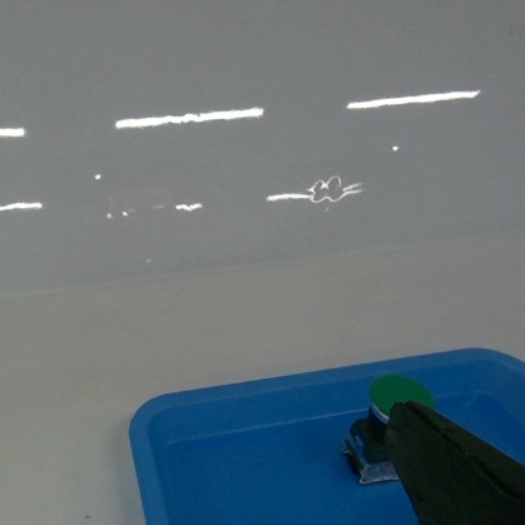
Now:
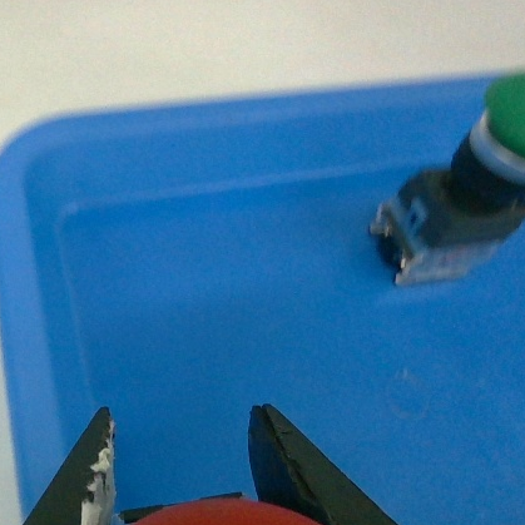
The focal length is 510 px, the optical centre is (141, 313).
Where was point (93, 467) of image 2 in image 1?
on the gripper
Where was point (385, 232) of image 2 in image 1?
[349, 453]
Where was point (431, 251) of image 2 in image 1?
[371, 465]
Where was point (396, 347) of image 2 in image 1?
[365, 522]
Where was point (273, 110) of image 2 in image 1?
[279, 386]
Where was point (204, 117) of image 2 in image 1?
[241, 391]
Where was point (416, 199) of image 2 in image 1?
[357, 435]
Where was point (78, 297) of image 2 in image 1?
[177, 493]
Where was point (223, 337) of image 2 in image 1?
[261, 516]
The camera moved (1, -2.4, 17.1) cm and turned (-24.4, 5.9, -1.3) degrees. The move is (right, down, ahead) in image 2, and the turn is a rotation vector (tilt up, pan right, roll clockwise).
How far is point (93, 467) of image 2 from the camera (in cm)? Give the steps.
Same point in image 1: it moves with the camera, so can't triangulate
Depth ≈ 7.9 cm
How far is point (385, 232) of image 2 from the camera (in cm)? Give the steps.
Same point in image 1: (349, 453)
Lens distortion: small
Without the rotation = (349, 453) rotated by (24.4, -5.9, 1.3) degrees = (285, 234)
Parallax in x = 285 − 385 = -100 px
Pixels from centre = 285 − 141 = 144 px
Depth = (focal length × move right − pixels from centre × move ahead) / parallax = (510 × 1 − 144 × 17.1) / (-100) = (510 − 2462.4) / (-100) = -1952.4 / (-100) = 19.5 cm
